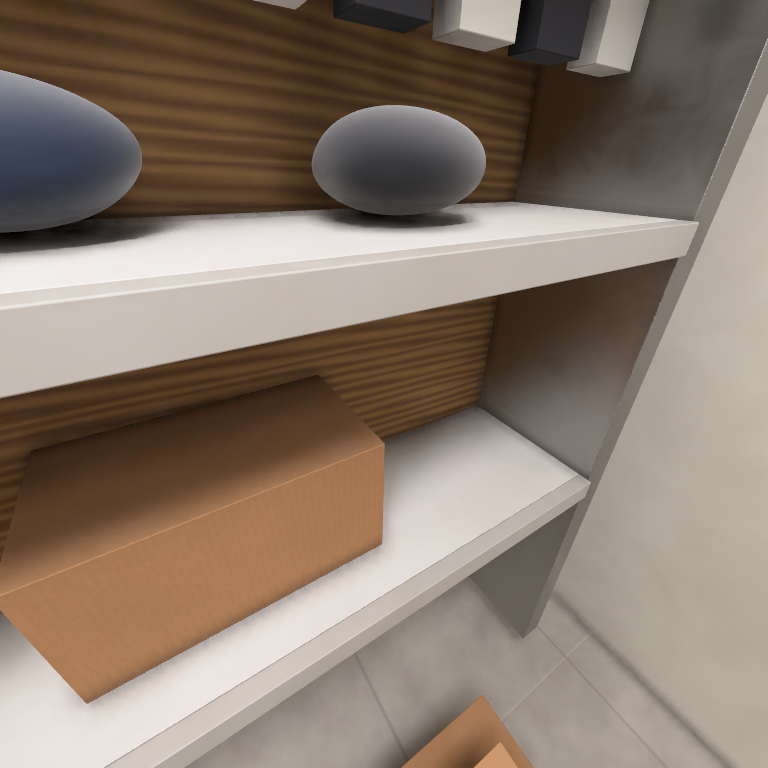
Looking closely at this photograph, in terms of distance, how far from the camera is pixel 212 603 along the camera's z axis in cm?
51.9

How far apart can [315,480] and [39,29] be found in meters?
0.575

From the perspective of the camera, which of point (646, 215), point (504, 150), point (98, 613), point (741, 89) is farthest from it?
point (504, 150)

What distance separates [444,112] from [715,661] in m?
1.479

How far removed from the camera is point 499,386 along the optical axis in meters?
1.007

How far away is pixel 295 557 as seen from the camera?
0.572 metres

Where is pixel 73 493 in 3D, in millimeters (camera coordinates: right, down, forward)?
(-393, 139, 471)

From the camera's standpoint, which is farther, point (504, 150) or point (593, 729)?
point (593, 729)

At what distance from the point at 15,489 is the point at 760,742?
1.729 meters

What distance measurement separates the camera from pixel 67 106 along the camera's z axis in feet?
0.944

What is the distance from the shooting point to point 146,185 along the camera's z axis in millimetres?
476

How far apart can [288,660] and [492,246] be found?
59.9cm

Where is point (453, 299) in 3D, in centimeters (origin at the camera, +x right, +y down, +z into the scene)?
(6.7, -8.1, 35.7)

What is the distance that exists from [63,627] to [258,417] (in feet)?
1.086

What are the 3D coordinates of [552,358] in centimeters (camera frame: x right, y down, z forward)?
(38.3, -5.8, 84.4)

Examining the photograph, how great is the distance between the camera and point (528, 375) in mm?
914

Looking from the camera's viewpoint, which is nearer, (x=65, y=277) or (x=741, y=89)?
(x=65, y=277)

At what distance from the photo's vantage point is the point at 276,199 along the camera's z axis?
56.5 cm

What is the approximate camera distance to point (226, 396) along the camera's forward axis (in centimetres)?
66.2

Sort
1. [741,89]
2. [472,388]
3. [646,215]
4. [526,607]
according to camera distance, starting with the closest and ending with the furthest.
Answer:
[741,89] < [646,215] < [472,388] < [526,607]

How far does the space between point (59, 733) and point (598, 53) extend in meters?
1.139

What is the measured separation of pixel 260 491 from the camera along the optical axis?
1.573 ft

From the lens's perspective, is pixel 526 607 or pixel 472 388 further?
pixel 526 607
